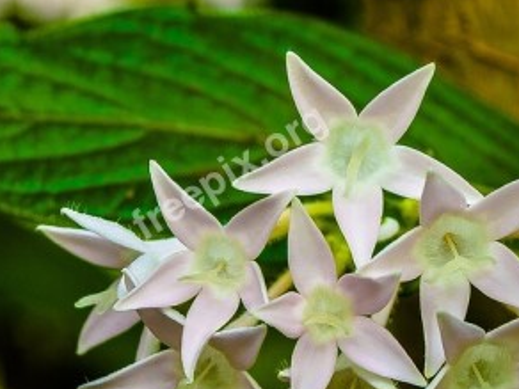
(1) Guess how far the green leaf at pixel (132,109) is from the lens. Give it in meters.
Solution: It's about 0.266 m away.
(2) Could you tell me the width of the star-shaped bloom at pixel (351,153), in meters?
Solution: roughly 0.020 m
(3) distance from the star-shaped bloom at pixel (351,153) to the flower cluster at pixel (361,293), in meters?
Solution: Approximately 0.017 m.
